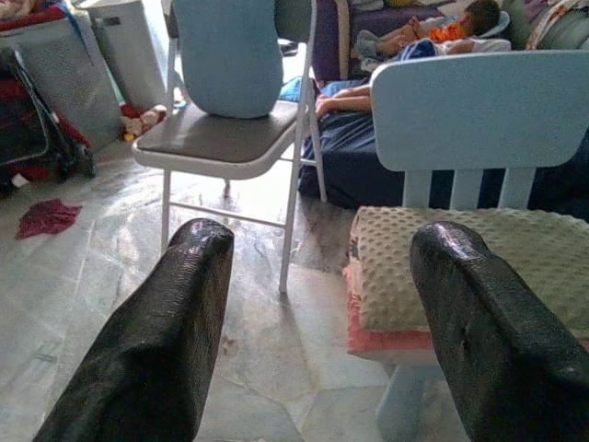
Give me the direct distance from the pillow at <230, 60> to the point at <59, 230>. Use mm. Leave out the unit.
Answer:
923
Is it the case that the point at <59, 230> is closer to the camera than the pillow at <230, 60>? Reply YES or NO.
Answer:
NO
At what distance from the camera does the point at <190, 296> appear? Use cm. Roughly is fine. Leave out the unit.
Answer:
7
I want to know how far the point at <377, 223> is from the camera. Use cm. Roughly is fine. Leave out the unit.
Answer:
66
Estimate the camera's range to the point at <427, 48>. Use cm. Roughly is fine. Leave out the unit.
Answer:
132
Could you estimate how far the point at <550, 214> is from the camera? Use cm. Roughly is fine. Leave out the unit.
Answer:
66
